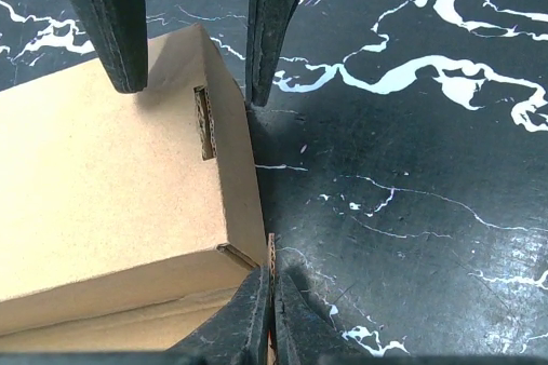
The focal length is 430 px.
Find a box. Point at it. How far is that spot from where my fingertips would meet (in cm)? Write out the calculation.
Where the fingertips would meet: pixel (271, 283), depth ≈ 14.9 cm
Box: pixel (93, 200), depth ≈ 14.7 cm
Forward = object depth - fingertip depth = 14.7 - 14.9 = -0.2 cm
Right of the fingertips ≈ -6.2 cm
Down from the fingertips ≈ -2.9 cm
Distance = √(forward² + right² + down²) = √((-0.2)² + (-6.2)² + (-2.9)²) = 6.8 cm
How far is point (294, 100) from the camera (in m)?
0.20
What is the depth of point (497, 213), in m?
0.16
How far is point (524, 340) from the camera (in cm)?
15.0
